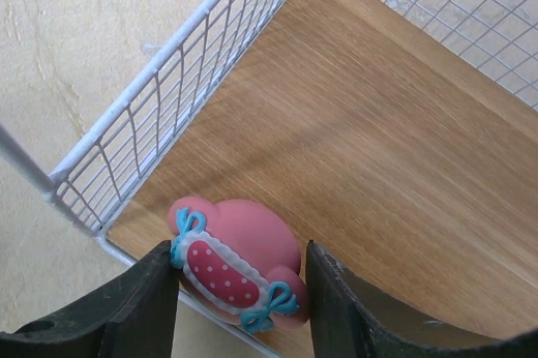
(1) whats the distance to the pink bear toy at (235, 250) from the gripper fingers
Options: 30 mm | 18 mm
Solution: 30 mm
